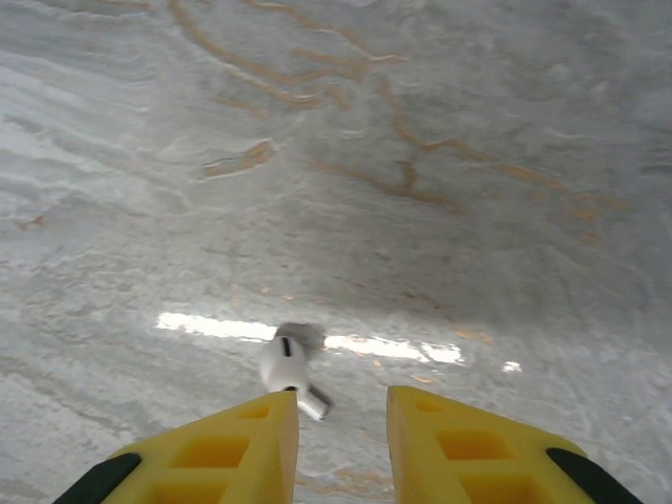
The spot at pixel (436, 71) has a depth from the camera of 0.114 meters.
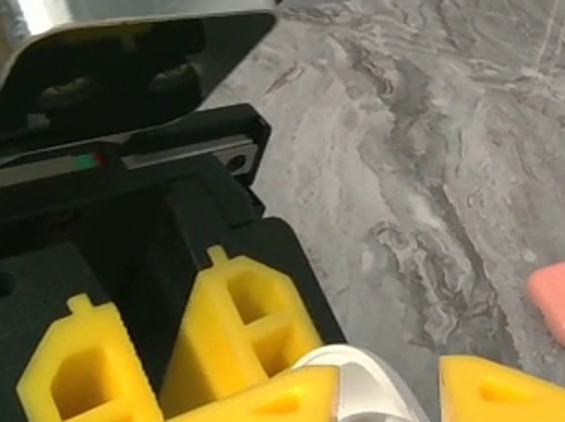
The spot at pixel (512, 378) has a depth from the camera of 0.084 meters.
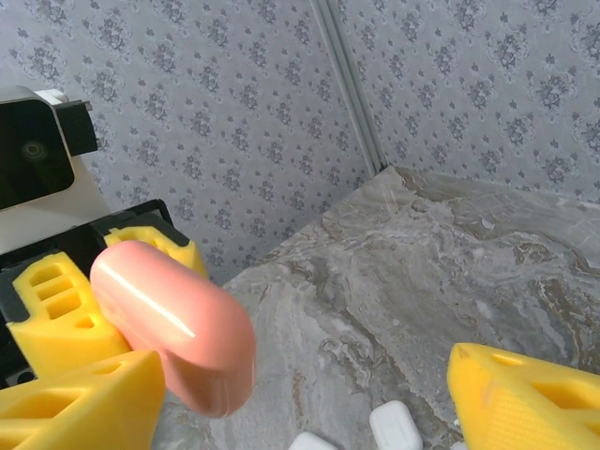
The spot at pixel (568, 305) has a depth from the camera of 0.427 meters.
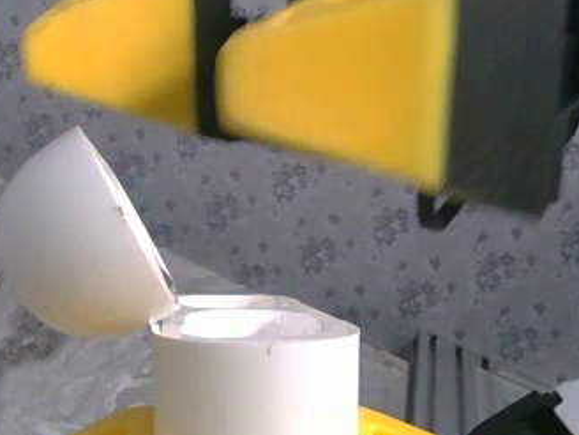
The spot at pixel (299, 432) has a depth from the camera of 0.063 meters.
